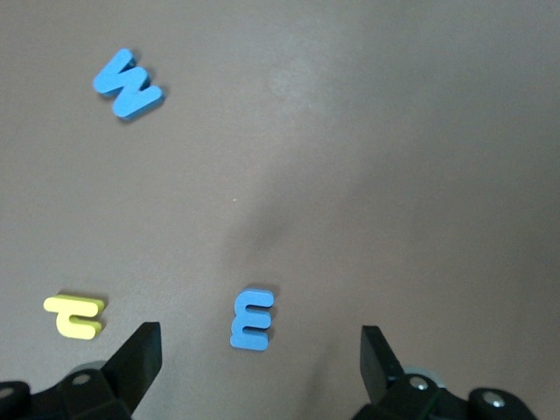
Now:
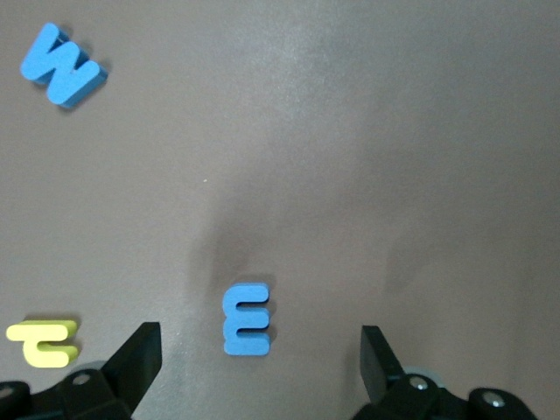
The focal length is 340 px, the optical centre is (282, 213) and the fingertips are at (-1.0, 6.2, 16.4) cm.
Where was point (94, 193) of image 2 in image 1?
[137, 196]
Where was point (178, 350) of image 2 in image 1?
[189, 338]
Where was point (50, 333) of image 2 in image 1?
[81, 309]
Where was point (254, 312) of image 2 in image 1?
[259, 314]
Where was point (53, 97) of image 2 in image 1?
[117, 110]
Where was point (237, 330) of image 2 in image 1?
[243, 327]
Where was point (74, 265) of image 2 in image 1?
[110, 254]
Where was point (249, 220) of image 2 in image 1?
[265, 233]
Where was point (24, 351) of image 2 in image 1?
[57, 321]
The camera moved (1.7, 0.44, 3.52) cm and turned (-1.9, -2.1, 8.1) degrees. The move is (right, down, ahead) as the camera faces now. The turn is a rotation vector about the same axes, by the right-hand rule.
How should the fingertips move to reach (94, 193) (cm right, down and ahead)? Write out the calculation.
Same point in image 1: (137, 196)
Lens distortion: small
Corrected for the turn = (137, 196) rotated by (1.9, 2.1, -8.1) degrees = (150, 205)
Shift in x = 150 - 94 = 56 px
Pixels from centre = 150 - 282 = -132 px
Depth = (focal length · move right - pixels from centre · move ahead) / shift = (340 · 1.7 - (-132) · 3.52) / 56 = (578 - (-464.64)) / 56 = 1042.64 / 56 = 18.6 cm
Right of the camera = (x - centre x) · depth / focal length = (94 - 282) · 18.6 / 340 = -10.3 cm
Down from the camera = (y - centre y) · depth / focal length = (193 - 213) · 18.6 / 340 = -1.1 cm
Offset = (right, down, depth) - fingertips = (-10.3, -1.1, 18.6) - (-1.0, 6.2, 16.4) = (-9.3, -7.3, 2.2) cm
Between the fingers? no
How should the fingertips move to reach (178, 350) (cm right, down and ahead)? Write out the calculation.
Same point in image 1: (189, 338)
Lens distortion: small
Corrected for the turn = (189, 338) rotated by (1.9, 2.1, -8.1) degrees = (221, 335)
Shift in x = 221 - 178 = 43 px
Pixels from centre = 221 - 282 = -61 px
Depth = (focal length · move right - pixels from centre · move ahead) / shift = (340 · 1.7 - (-61) · 3.52) / 43 = (578 - (-214.72)) / 43 = 792.72 / 43 = 18.4 cm
Right of the camera = (x - centre x) · depth / focal length = (178 - 282) · 18.4 / 340 = -5.6 cm
Down from the camera = (y - centre y) · depth / focal length = (350 - 213) · 18.4 / 340 = 7.4 cm
Offset = (right, down, depth) - fingertips = (-5.6, 7.4, 18.4) - (-1.0, 6.2, 16.4) = (-4.6, 1.2, 2.0) cm
Between the fingers? no
